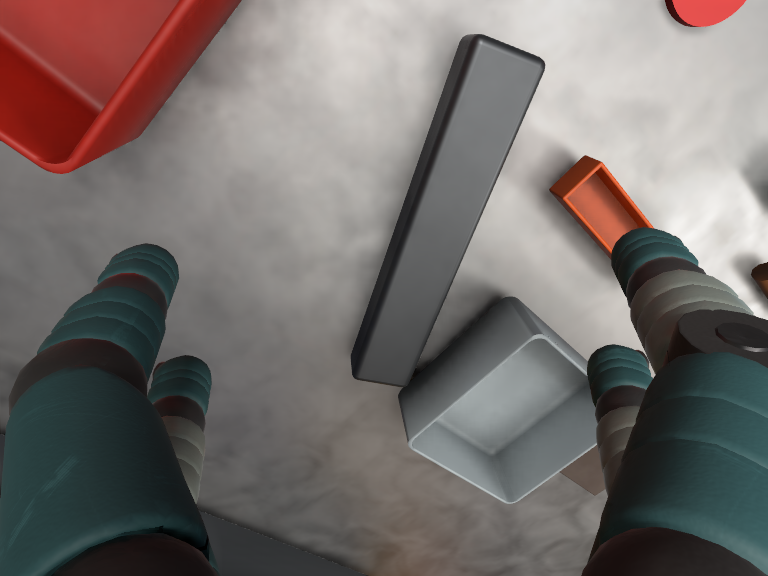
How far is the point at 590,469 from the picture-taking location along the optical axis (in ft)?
1.648

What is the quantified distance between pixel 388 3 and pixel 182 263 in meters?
0.225

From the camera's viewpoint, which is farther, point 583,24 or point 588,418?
point 588,418

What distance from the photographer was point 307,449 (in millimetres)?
437

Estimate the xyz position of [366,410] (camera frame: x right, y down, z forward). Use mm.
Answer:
(-17, 117, 422)

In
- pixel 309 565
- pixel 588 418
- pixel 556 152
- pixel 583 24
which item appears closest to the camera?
pixel 583 24

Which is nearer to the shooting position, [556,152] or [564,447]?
[556,152]

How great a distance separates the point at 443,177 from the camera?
0.939ft

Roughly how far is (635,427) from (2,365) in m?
0.447

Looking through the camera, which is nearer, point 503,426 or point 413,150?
point 413,150

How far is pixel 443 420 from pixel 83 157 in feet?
1.141

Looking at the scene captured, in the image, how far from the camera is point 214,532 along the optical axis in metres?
0.440

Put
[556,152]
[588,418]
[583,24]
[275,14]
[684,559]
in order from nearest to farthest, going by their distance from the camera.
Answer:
[684,559] → [275,14] → [583,24] → [556,152] → [588,418]

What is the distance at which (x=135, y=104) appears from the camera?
0.215 m

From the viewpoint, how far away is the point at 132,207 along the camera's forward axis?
0.999ft

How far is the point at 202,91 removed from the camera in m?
0.276

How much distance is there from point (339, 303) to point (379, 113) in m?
0.149

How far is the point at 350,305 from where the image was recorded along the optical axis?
1.193 ft

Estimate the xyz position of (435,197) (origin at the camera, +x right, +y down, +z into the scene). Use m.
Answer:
(0.034, -0.060, 0.292)

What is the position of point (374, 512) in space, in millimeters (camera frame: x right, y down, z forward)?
(-11, 253, 498)

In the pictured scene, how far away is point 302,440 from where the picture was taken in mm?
431

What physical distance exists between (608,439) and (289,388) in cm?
32.9

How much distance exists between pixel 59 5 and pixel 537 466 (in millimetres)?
482
